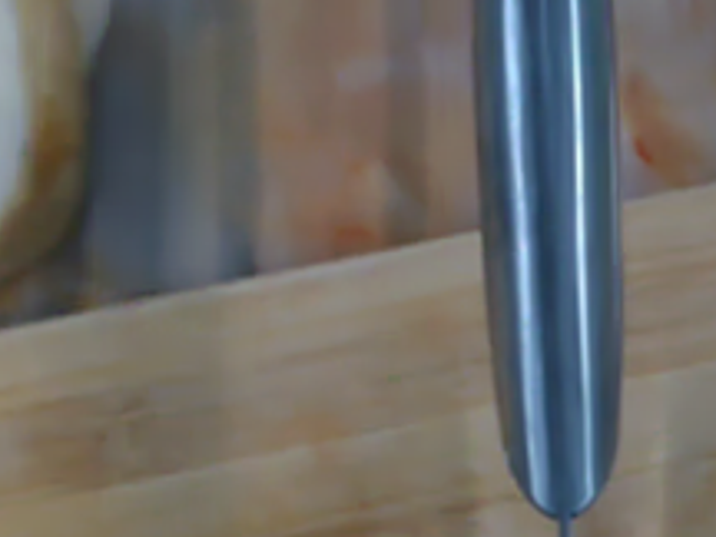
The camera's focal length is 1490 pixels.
The actual distance between pixel (28, 4) and pixel (641, 250) is close to 142 millimetres.
In the real scene, pixel (77, 273) and pixel (246, 177) are separated by 45 millimetres, point to point.
Pixel (124, 399) appears at a camera distance of 338 millimetres.
From the viewpoint of this photo, pixel (641, 250) is 322 millimetres away.
